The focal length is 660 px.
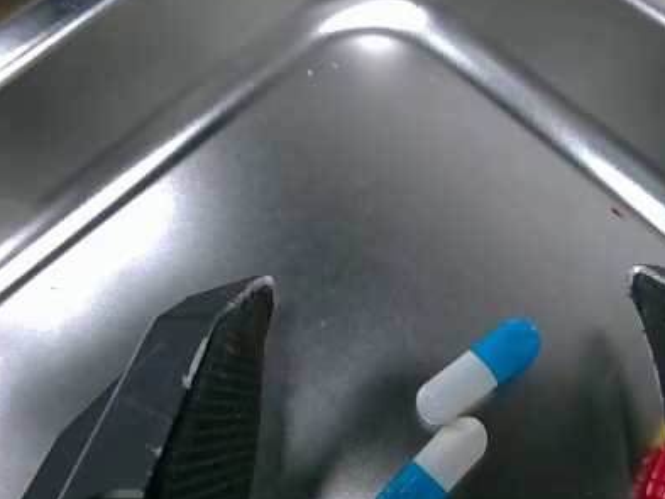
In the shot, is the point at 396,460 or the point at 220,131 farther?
the point at 220,131

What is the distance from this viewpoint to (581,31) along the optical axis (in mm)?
118

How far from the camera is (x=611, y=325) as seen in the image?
109mm

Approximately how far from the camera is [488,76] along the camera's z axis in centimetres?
13.1

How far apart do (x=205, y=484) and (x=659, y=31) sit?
102mm

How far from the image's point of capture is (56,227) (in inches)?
5.07

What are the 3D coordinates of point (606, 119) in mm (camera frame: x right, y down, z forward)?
(51, -24, 119)

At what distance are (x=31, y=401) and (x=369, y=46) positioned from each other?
9.4 cm

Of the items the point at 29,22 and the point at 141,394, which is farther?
the point at 29,22

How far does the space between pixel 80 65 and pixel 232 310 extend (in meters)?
0.066

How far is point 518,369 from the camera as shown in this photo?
4.17 inches

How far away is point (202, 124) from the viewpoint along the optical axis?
0.445 ft

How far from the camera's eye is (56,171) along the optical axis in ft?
0.417

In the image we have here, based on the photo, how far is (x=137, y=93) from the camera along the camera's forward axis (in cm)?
13.0

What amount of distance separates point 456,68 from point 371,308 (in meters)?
0.054

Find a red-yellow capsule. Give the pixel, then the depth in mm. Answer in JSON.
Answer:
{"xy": [660, 481], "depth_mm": 96}

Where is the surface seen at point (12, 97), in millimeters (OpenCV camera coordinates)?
(-57, -27, 122)
